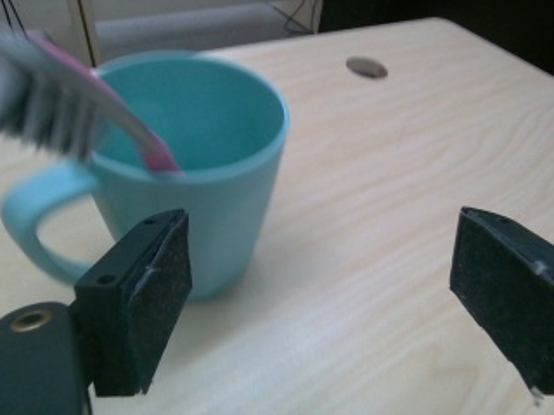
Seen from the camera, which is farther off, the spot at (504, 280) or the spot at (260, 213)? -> The spot at (260, 213).
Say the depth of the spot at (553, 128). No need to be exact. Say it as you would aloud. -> Thirty-nine centimetres.
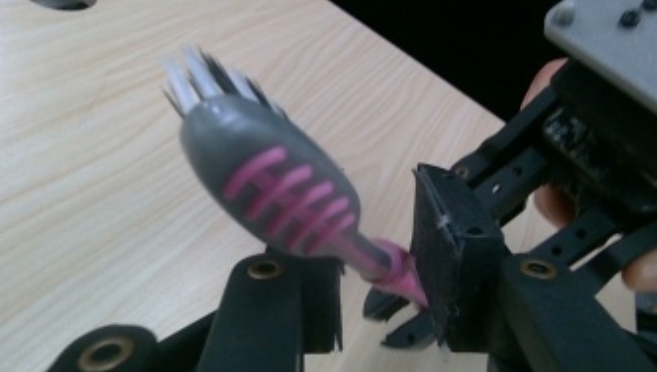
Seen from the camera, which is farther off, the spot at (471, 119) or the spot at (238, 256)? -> The spot at (471, 119).
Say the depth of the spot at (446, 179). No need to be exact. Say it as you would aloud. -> Ten centimetres.
